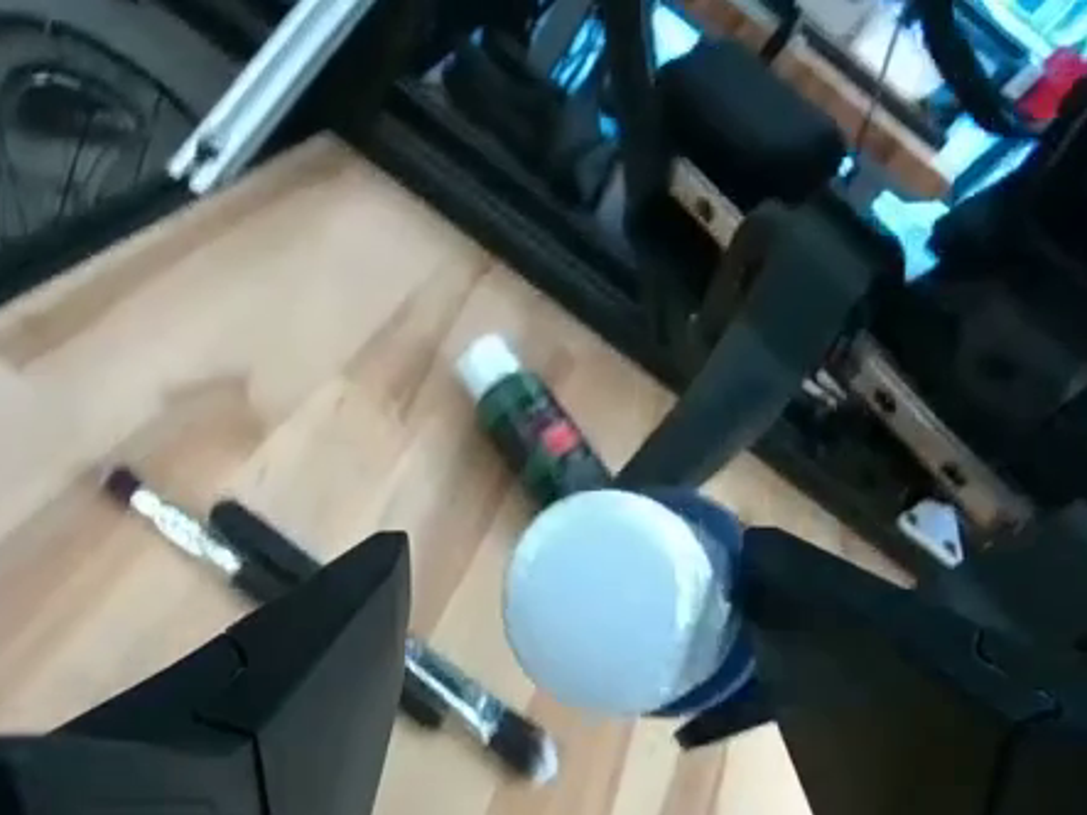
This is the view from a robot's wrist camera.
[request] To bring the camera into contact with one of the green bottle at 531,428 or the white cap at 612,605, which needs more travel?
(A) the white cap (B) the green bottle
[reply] (B)
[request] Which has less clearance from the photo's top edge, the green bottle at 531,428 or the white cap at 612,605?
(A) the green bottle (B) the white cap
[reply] (A)
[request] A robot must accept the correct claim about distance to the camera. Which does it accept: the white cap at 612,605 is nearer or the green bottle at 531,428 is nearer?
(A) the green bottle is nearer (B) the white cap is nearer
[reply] (B)
